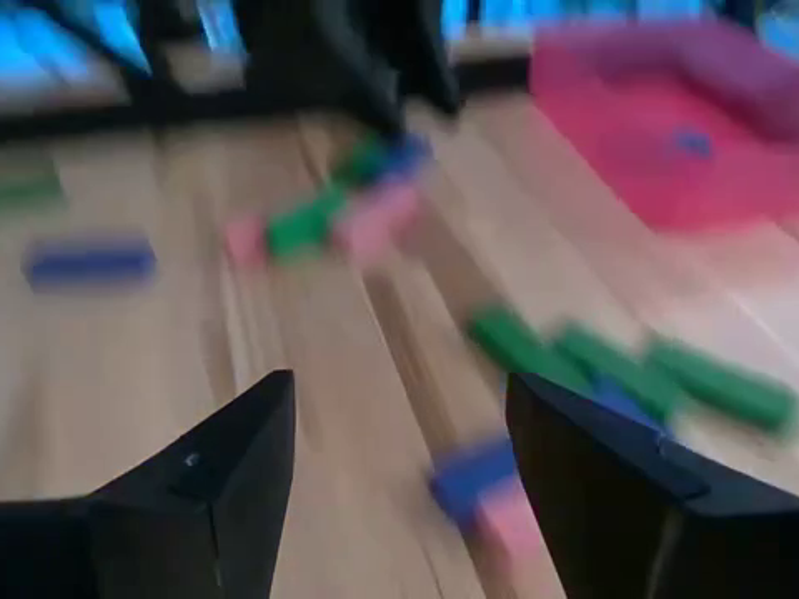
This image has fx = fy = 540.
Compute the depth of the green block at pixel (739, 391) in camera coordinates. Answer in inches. 10.8 in, roughly.
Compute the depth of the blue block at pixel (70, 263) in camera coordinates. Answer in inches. 13.4 in, roughly.
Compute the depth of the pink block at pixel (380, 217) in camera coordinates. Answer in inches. 14.9 in, roughly.
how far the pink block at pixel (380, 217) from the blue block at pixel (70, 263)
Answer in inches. 8.0 in
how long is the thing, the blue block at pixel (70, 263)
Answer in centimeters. around 7.9 cm
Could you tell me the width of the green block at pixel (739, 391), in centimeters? I'd say 2.5 cm.
